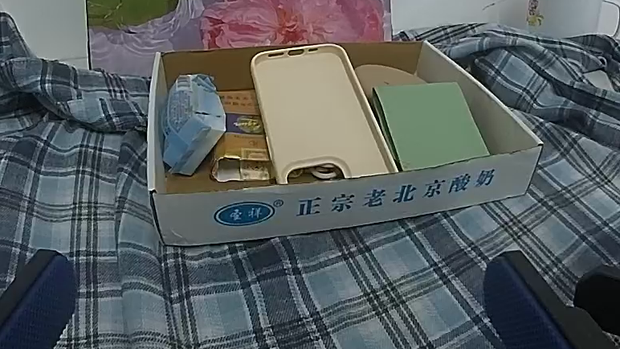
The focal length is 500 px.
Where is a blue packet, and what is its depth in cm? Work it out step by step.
Position in the image: (193, 121)
Edge pixels: (161, 124), (225, 124)
Size in the image = 225 - 161 = 64 px
Real size ≈ 4.0 cm
Depth = focal length · real size / size in the image = 500 · 4.0 / 64 = 31.2 cm
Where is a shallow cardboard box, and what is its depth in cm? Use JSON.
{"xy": [198, 208], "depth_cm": 24.6}
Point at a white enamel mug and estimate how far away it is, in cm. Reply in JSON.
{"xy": [564, 5], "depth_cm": 50.2}
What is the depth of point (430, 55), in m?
0.418
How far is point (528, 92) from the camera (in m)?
0.392
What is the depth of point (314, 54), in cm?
37.3
